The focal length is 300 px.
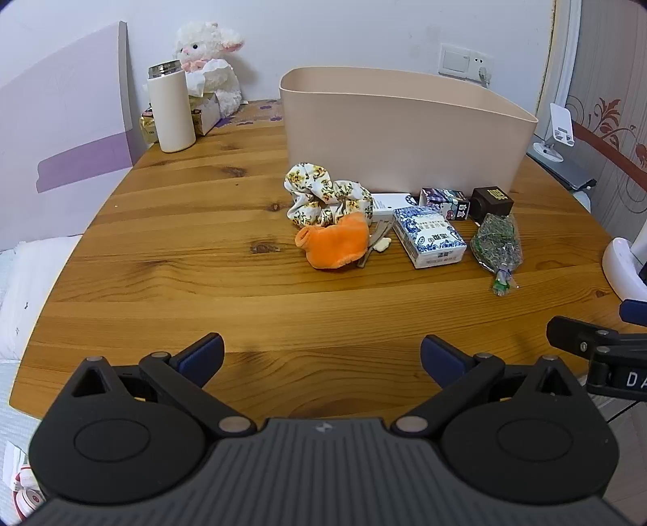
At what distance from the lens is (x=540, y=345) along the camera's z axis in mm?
190

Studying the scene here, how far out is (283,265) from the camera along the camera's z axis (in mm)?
251

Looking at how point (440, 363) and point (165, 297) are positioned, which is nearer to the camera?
point (440, 363)

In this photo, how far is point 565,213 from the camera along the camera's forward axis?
0.34 m

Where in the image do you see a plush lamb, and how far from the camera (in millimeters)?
[210,65], 472 millimeters

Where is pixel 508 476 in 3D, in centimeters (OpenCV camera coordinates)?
(3.4, 3.9, 3.8)

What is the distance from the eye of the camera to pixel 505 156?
0.28 m

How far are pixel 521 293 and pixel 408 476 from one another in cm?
24.6

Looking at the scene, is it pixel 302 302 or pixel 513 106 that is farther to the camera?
pixel 513 106

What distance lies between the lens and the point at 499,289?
22.4 centimetres

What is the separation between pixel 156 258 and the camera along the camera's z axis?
0.26m

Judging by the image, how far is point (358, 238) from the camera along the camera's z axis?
230 mm

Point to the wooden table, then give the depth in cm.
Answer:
(182, 263), 25.1 cm

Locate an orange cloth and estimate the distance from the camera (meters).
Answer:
[336,243], 0.229 meters

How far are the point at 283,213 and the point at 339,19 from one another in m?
0.57

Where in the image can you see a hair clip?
[374, 245]

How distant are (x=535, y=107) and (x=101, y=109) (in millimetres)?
1239

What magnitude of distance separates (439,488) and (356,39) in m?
0.79

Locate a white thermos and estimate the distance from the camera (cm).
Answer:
[170,109], 38.3 cm

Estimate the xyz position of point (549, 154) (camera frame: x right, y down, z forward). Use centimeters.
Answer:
(59.1, -29.1, 59.7)

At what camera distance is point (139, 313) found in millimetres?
210

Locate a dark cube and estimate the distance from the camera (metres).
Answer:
[491, 202], 0.276 metres

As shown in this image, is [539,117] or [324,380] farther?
[539,117]
